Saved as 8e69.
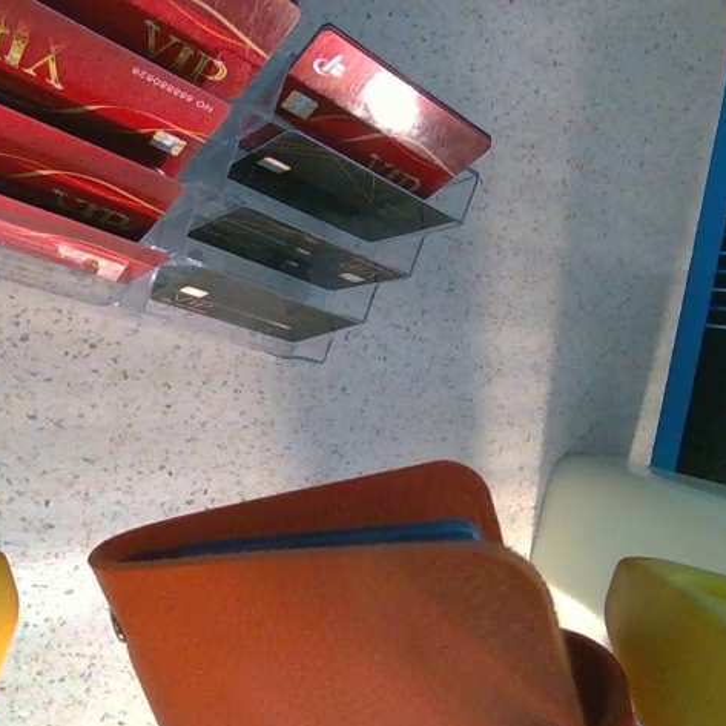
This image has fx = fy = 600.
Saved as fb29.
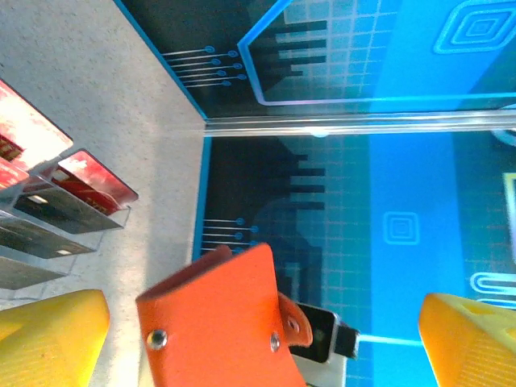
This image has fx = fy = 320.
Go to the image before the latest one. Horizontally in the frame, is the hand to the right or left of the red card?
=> Right.
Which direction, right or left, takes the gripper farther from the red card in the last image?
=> Right.
